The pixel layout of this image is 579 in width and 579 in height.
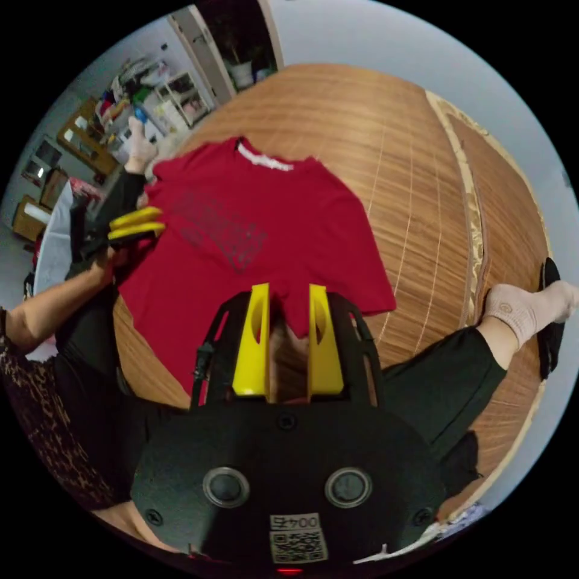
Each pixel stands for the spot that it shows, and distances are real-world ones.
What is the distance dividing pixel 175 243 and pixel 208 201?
0.12 metres

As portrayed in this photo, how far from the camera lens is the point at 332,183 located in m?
0.28

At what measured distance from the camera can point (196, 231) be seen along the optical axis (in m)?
0.33

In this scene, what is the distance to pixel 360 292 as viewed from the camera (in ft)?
0.83

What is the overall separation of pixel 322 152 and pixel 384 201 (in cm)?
18.6

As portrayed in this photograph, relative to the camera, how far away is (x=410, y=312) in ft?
0.78

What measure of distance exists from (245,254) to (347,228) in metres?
0.19

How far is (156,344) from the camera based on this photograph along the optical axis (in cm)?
30.5

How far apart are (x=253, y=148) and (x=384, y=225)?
1.239ft

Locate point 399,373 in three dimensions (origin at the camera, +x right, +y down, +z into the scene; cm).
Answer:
(18.7, 13.5, 22.4)

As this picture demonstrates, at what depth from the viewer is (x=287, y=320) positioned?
26.7cm

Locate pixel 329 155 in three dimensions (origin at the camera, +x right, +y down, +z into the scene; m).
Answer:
(0.097, -0.316, 0.305)

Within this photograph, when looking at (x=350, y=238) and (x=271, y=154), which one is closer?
(x=350, y=238)

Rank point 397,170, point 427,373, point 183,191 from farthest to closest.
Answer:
1. point 183,191
2. point 397,170
3. point 427,373

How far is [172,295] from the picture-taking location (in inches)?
12.39

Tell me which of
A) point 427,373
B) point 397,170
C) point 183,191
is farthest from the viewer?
point 183,191

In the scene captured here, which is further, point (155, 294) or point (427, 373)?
point (155, 294)

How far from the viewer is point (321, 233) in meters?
0.28

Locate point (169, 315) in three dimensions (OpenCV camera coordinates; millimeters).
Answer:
(-257, 49, 309)

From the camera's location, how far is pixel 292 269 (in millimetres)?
280

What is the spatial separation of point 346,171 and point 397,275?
0.24m

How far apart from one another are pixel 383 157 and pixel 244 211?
0.35m

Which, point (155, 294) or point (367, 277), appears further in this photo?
point (155, 294)
